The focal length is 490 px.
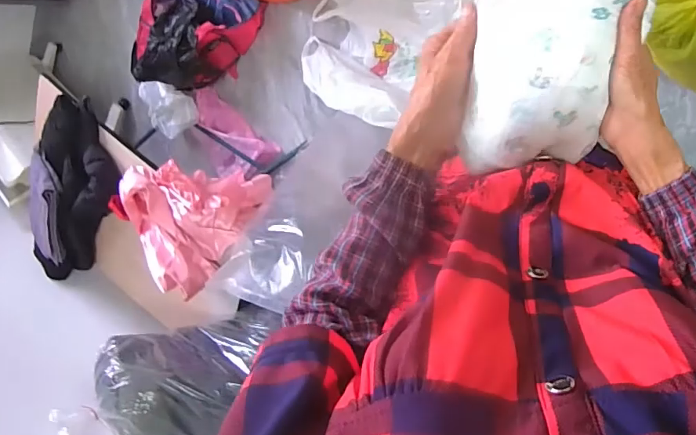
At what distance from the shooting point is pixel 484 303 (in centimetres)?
26.6

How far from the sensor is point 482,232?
1.132 feet

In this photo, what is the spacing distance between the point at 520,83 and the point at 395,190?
129mm

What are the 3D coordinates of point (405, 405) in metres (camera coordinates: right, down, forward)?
(0.023, 0.088, 0.213)

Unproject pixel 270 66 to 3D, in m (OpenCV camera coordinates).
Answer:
(-0.238, -0.427, 1.357)

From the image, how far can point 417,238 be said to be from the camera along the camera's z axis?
38.1 centimetres

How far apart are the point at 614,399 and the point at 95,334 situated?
1382 millimetres

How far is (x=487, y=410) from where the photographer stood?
21.0 cm

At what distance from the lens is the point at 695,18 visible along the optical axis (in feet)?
1.648

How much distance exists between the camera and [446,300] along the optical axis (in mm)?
261

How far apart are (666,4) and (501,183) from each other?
443 mm

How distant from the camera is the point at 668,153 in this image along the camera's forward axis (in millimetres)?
312

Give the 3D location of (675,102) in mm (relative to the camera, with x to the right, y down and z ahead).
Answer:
(781, -271, 952)

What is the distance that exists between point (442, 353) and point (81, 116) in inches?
44.15

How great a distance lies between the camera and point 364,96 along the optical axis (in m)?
1.091

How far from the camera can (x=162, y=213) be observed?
3.228 feet
